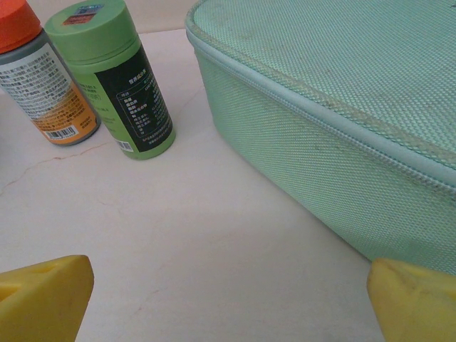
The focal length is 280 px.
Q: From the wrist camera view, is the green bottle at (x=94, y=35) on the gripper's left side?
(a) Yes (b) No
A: a
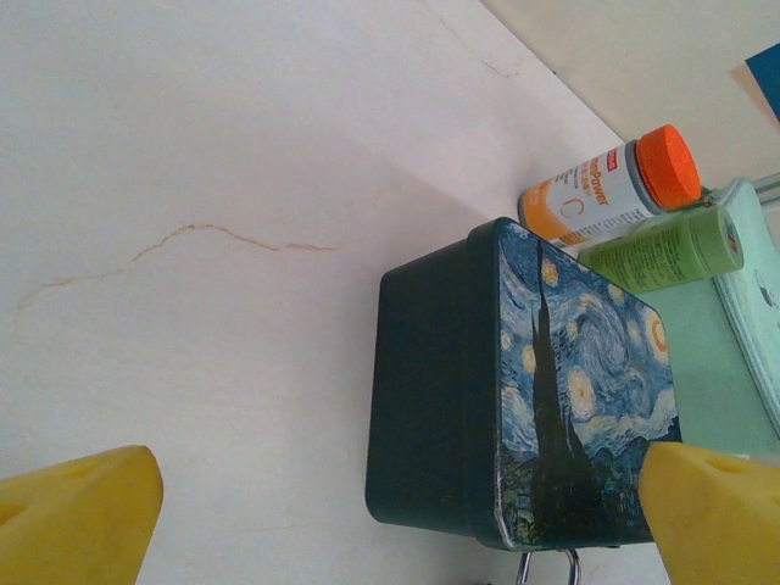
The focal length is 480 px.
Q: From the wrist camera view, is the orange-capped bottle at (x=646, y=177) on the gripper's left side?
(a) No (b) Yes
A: a
